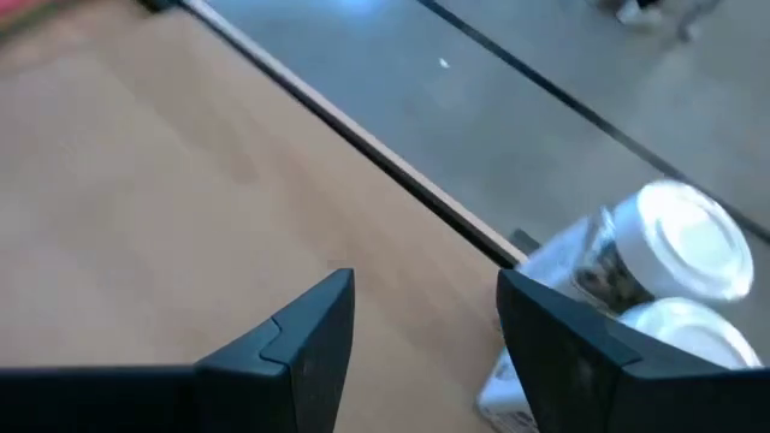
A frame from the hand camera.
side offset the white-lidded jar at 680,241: right by 8.7 cm
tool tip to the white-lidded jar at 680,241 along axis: 2.4 cm
